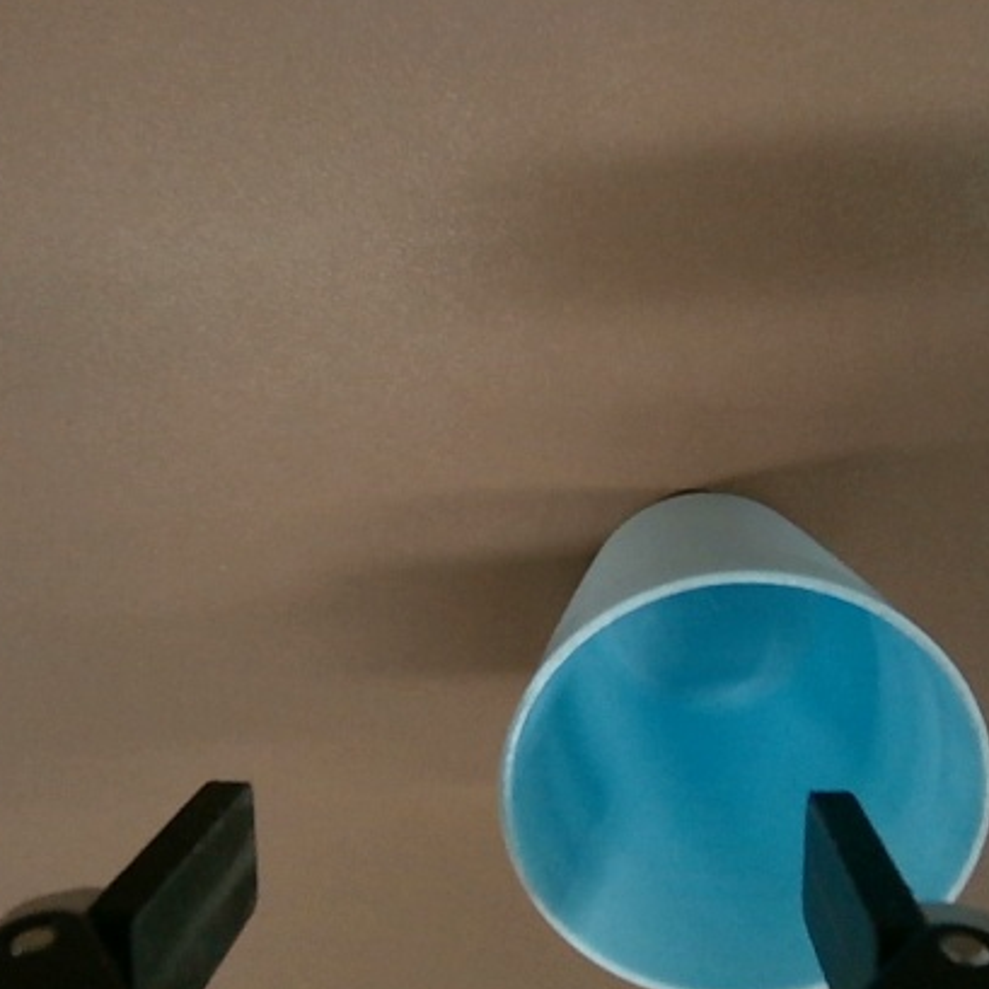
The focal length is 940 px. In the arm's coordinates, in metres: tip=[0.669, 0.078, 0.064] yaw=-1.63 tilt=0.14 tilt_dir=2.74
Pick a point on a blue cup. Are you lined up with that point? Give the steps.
Blue cup: pixel (724, 675)
Spot straight below the gripper: (531, 833)
Error right in the picture ≈ 0.040 m
Error up in the picture ≈ -0.001 m
Picture right, in the arm's axes = (cos(yaw), sin(yaw)) = (cos(-1.63), sin(-1.63)) = (-0.059, -0.998)
Picture up, in the arm's axes = (-sin(yaw), cos(yaw)) = (0.998, -0.059)
Move = error right × picture right + error up × picture up = 0.040 × (-0.059, -0.998) + (-0.001) × (0.998, -0.059) = (-0.003, -0.040) m
New position = tip + move = (0.669, 0.078) + (-0.003, -0.040) = (0.666, 0.038) m
Length of the move = √((-0.003)² + (-0.040)²) = 0.040 m
Lined up (within 0.02 m)? 0.040 ≥ 0.02, so no
